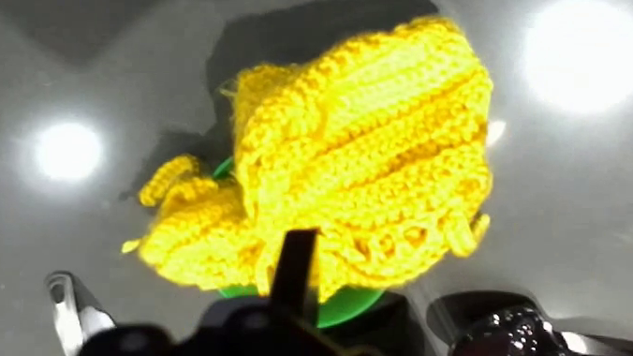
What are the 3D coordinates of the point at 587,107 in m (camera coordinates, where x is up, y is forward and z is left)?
(0.042, 0.392, -0.160)

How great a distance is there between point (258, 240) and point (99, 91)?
153mm

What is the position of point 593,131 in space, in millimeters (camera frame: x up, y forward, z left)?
(28, 397, -165)

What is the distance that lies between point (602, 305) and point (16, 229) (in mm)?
388

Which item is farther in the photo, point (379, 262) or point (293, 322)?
point (379, 262)

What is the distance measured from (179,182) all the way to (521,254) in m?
0.215

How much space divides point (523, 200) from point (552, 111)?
0.058 metres

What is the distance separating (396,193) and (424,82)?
56 mm

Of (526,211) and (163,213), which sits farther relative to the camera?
(526,211)

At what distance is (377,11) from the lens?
393 mm

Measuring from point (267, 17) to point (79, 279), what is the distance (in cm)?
22.2

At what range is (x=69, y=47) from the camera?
1.395 feet

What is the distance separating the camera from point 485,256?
432mm

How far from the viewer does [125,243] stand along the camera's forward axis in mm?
465

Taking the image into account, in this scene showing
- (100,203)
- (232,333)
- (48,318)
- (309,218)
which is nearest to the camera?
(232,333)

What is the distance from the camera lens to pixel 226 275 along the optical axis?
1.264ft

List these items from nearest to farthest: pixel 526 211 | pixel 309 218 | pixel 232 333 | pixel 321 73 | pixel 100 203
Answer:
1. pixel 232 333
2. pixel 321 73
3. pixel 309 218
4. pixel 526 211
5. pixel 100 203

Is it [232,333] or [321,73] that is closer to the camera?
[232,333]

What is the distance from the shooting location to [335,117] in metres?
0.335

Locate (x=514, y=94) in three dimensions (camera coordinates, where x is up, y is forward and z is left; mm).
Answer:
(49, 396, -117)

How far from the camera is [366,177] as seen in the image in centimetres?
34.1

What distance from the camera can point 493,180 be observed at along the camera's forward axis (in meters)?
0.414

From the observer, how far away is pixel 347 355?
98 mm
